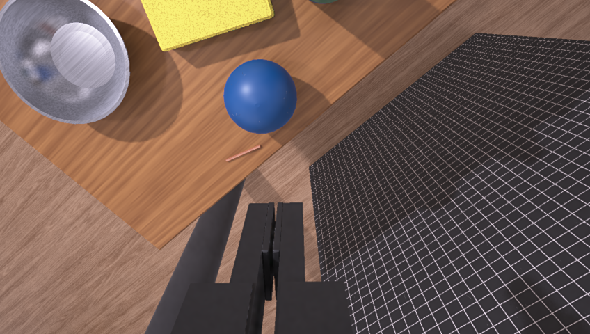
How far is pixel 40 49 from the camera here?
1.090 feet

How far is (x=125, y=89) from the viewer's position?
0.319m

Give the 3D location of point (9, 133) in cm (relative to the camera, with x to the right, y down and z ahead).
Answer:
(-106.2, -12.5, 132.5)

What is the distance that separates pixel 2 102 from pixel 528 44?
1071mm

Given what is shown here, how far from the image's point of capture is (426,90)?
114.0 centimetres

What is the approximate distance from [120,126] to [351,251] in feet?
1.838

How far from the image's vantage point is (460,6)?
117.1 cm

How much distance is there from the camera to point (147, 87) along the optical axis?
355 mm

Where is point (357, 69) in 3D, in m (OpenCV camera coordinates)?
(0.062, -0.096, 0.350)

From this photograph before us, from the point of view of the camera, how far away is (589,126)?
57.8cm

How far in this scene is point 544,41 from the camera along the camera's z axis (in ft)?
2.828

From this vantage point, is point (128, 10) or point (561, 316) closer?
point (128, 10)

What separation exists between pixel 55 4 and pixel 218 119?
16.9 centimetres

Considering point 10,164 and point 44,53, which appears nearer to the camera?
point 44,53

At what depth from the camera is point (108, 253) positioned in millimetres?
1532

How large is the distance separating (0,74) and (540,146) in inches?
30.25

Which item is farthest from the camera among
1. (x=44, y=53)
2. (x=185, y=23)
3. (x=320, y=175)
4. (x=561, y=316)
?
(x=320, y=175)

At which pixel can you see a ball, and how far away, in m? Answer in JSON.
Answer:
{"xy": [260, 96], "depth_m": 0.293}

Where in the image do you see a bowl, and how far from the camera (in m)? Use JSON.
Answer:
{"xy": [63, 58], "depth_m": 0.340}
